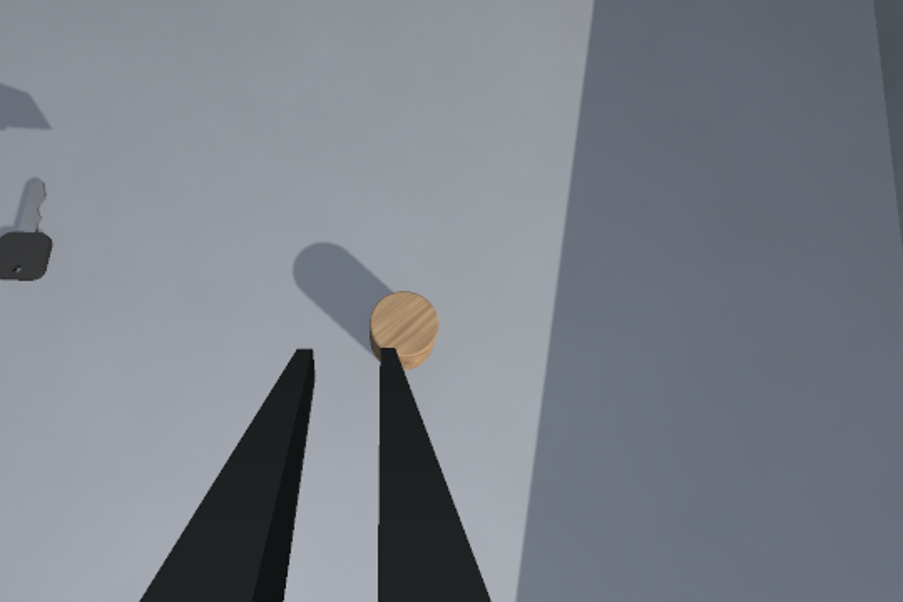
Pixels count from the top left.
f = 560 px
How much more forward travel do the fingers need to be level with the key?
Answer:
12.2 cm
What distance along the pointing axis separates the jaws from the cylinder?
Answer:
7.5 cm
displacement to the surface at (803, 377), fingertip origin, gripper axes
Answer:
19.6 cm right / 6.8 cm down / 8.0 cm forward
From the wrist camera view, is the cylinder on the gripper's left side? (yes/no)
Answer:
no
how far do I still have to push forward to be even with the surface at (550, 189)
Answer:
15.2 cm
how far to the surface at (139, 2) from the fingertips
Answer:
28.4 cm
